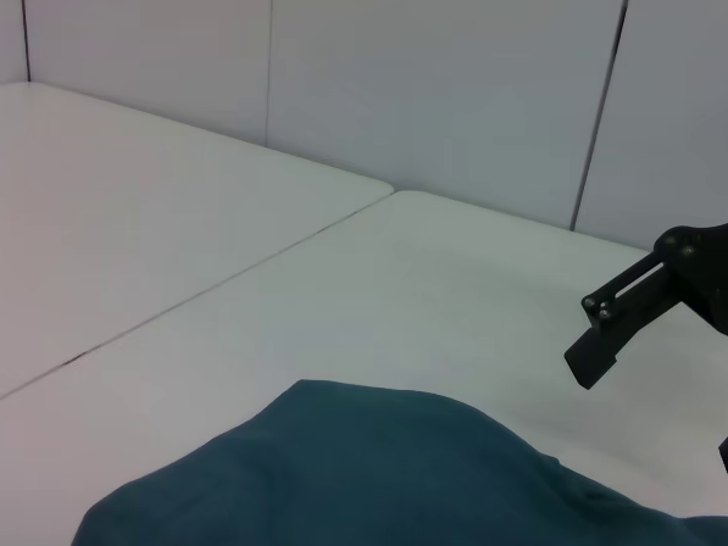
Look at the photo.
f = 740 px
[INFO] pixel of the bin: Can't see any bin
